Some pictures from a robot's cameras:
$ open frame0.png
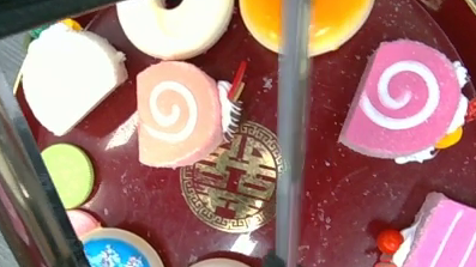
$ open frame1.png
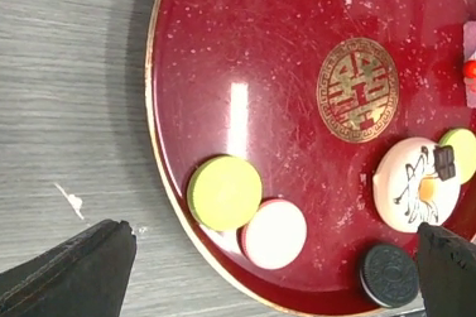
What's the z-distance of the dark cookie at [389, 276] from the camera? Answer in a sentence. That's 34.3 cm.
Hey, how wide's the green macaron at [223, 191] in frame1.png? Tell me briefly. Best guess: 4.4 cm.
